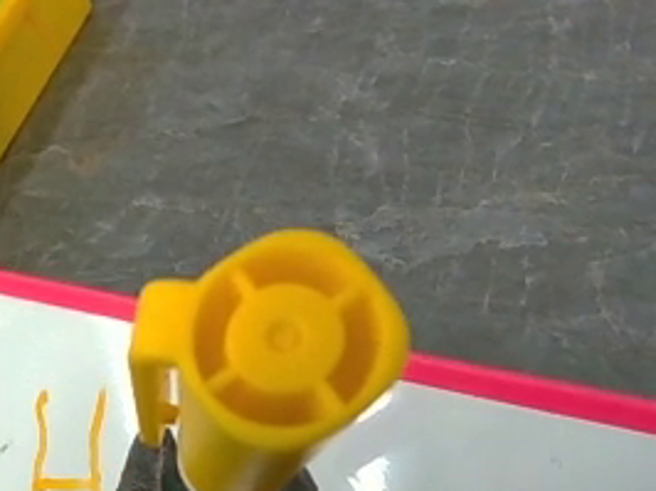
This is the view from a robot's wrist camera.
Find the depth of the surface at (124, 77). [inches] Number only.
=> 22.4
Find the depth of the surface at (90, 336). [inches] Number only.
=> 8.7
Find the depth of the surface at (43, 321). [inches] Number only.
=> 8.9
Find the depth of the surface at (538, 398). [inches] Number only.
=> 7.0
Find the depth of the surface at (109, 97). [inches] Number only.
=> 22.2
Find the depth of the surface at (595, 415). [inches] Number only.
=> 6.9
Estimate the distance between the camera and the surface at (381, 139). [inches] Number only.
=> 18.8
